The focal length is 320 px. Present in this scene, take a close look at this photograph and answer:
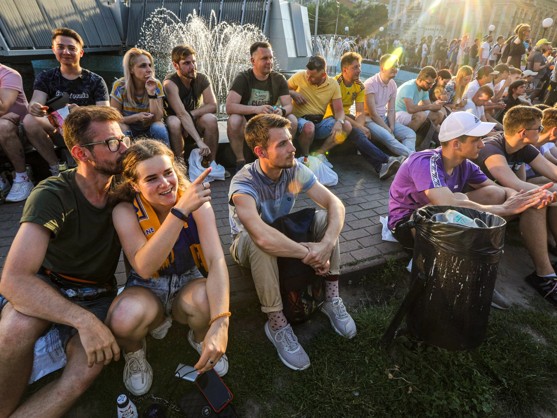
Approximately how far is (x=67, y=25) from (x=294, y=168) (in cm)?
1561

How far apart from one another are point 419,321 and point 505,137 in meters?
2.64

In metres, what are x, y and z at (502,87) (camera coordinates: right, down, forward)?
(5.07, -2.75, 7.08)

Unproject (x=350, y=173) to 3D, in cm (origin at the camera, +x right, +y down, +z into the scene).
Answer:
(123, -61, 541)

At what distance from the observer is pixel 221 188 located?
4550mm

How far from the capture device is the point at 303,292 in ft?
8.07

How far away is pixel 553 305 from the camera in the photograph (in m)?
3.04

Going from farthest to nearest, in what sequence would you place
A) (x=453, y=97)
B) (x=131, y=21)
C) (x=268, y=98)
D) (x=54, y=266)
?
(x=131, y=21) > (x=453, y=97) > (x=268, y=98) > (x=54, y=266)

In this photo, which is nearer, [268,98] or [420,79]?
[268,98]

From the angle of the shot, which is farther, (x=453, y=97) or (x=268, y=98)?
(x=453, y=97)

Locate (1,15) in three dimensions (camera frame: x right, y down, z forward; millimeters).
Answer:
(-8142, -5719, 9389)

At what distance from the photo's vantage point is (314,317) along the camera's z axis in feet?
8.94

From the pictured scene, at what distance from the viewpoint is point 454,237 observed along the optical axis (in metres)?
1.93

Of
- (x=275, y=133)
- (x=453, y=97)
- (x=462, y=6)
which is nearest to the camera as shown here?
(x=275, y=133)

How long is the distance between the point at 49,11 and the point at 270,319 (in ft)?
50.6

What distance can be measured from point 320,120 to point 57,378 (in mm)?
4660

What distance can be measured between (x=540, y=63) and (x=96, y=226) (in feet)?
43.3

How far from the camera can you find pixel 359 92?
552 cm

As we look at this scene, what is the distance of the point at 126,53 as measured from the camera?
421cm

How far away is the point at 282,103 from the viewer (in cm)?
489

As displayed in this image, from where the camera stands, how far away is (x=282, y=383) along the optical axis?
2.22 metres

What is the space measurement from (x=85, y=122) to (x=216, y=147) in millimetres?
2856

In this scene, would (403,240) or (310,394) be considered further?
(403,240)
